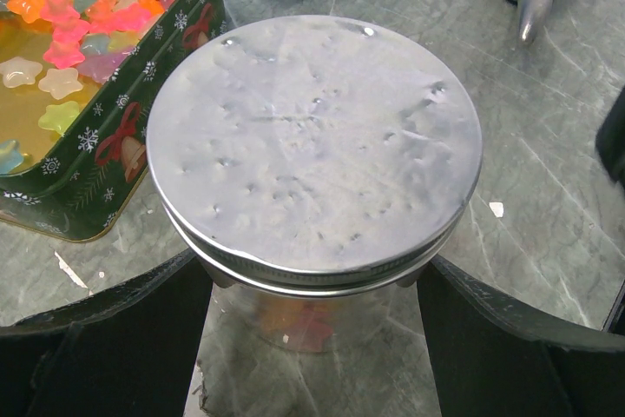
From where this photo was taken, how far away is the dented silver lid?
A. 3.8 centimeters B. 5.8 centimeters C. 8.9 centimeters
C. 8.9 centimeters
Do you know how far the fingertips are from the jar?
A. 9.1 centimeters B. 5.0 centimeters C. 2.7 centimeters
B. 5.0 centimeters
